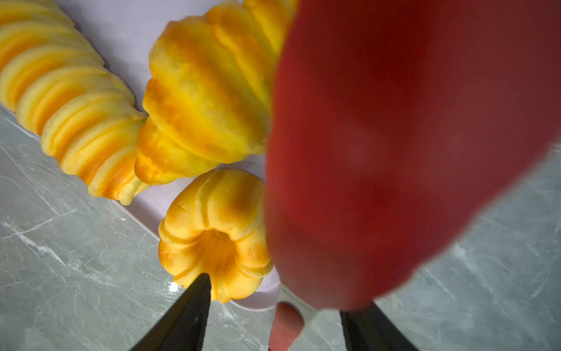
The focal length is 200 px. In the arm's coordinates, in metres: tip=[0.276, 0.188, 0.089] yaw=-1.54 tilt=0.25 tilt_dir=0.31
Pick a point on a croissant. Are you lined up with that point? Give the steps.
Croissant: at (213, 59)
Spot straight below the gripper: (282, 213)
Offset right in the image ≈ -0.033 m
Offset up in the image ≈ 0.099 m
Image right, in the arm's axes = (cos(yaw), sin(yaw)) = (cos(-1.54), sin(-1.54)) = (0.031, -1.000)
Image up, in the arm's axes = (-sin(yaw), cos(yaw)) = (1.000, 0.031)
Move = offset right × image right + offset up × image up = -0.033 × (0.031, -1.000) + 0.099 × (1.000, 0.031) = (0.098, 0.036) m
New position = tip + move = (0.276, 0.188) + (0.098, 0.036) = (0.374, 0.224) m
Length of the move = √(0.098² + 0.036²) = 0.104 m
Lined up (within 0.02 m)? 0.104 ≥ 0.02, so no
